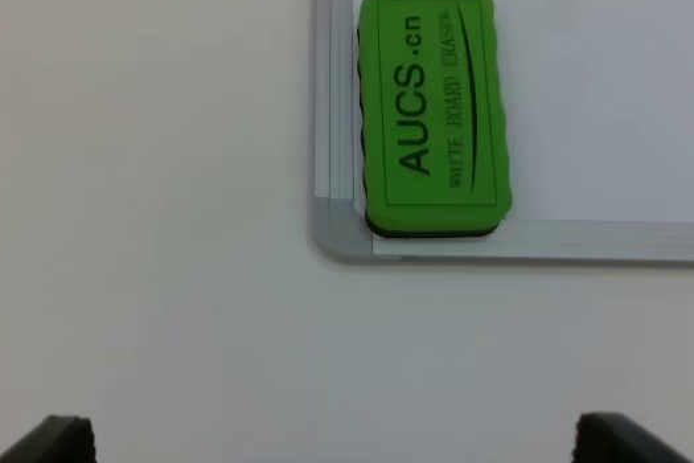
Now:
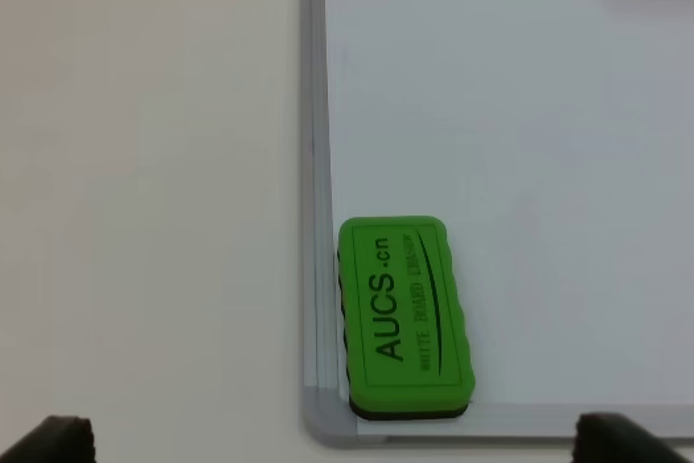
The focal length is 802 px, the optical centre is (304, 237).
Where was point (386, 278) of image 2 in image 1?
[415, 70]
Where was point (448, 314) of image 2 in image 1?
[488, 117]
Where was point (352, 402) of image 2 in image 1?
[368, 219]
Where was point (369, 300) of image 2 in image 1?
[393, 99]
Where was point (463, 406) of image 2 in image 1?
[495, 225]
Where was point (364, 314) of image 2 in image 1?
[386, 116]
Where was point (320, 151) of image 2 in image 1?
out of view
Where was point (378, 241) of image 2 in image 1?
[409, 20]
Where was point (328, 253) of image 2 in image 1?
[346, 28]
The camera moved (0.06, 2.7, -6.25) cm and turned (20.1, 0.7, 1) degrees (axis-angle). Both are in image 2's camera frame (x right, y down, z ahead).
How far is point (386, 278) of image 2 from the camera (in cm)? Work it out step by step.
Same point in image 1: (415, 70)
Lens distortion: small
With the camera's turn undone = (415, 70) rotated by (-20.1, -0.7, -1) degrees = (403, 353)
Disparity in y = 353 - 278 = 75 px
Pixels from centre = 353 - 237 = 116 px
Depth = (focal length * move down - pixels from centre * move ahead) / disparity = (802 * 2.7 - 116 * (-6.25)) / 75 = (2165.4 - (-725)) / 75 = 2890.4 / 75 = 38.5 cm
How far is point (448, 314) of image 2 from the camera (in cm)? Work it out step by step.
Same point in image 1: (488, 117)
Lens distortion: small
With the camera's turn undone = (488, 117) rotated by (-20.1, -0.7, -1) degrees = (480, 398)
Disparity in y = 398 - 314 = 84 px
Pixels from centre = 398 - 237 = 161 px
Depth = (focal length * move down - pixels from centre * move ahead) / disparity = (802 * 2.7 - 161 * (-6.25)) / 84 = (2165.4 - (-1006.25)) / 84 = 3171.65 / 84 = 37.8 cm
